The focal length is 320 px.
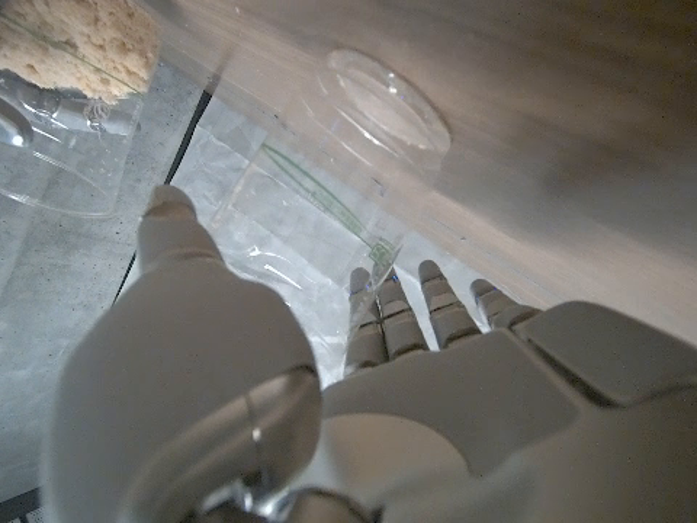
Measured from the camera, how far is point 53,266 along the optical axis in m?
0.92

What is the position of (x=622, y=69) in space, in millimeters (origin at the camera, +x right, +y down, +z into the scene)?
(46, -30, 54)

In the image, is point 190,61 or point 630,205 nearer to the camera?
point 630,205

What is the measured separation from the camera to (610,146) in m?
0.07

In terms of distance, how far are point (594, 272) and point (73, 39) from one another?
0.30m

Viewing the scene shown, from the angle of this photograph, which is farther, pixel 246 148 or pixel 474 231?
pixel 246 148

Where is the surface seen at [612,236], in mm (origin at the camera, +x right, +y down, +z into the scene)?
(92, -8, 112)

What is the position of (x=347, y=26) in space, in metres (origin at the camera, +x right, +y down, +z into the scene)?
(0.000, -0.066, 0.101)

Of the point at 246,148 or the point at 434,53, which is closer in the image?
the point at 434,53

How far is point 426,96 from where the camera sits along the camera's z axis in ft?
0.36

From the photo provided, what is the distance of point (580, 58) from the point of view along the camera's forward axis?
5.8cm

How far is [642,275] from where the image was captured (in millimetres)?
125

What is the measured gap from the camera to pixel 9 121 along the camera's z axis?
6.88 inches

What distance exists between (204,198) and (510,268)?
31.71 inches

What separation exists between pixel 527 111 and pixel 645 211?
0.04m

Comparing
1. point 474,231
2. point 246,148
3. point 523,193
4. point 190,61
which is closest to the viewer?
point 523,193

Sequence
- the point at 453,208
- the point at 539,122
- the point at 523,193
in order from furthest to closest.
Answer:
1. the point at 453,208
2. the point at 523,193
3. the point at 539,122

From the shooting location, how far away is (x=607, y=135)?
7.1 cm

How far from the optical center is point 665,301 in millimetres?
132

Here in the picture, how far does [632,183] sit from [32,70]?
0.28m

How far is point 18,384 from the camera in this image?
1.01 metres

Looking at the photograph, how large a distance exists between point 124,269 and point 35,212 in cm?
29.3

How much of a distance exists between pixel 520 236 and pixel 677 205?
0.373 ft
